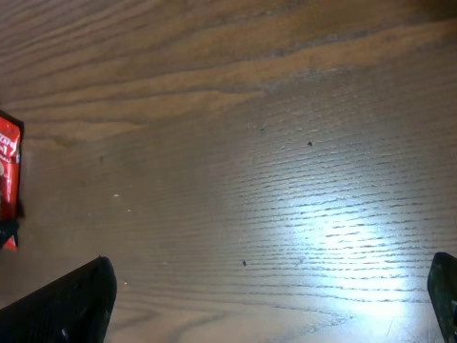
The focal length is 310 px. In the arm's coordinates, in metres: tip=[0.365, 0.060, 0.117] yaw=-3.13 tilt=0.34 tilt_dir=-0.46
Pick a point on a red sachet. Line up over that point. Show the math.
Red sachet: at (6, 130)
Going straight down, the gripper lands at: (323, 172)
Gap right in the picture ≈ -0.297 m
Gap up in the picture ≈ 0.016 m
Picture right, in the arm's axes = (cos(yaw), sin(yaw)) = (cos(-3.13), sin(-3.13)) = (-1.000, -0.012)
Picture up, in the arm's axes = (-sin(yaw), cos(yaw)) = (0.012, -1.000)
Move = gap right · picture right + gap up · picture up = -0.297 · (-1.000, -0.012) + 0.016 · (0.012, -1.000) = (0.297, -0.012) m
New position = tip + move = (0.365, 0.060) + (0.297, -0.012) = (0.662, 0.048) m
Distance to move = √(0.297² + (-0.012)²) = 0.297 m
Already lined up (within 0.02 m)? 0.297 ≥ 0.02, so no
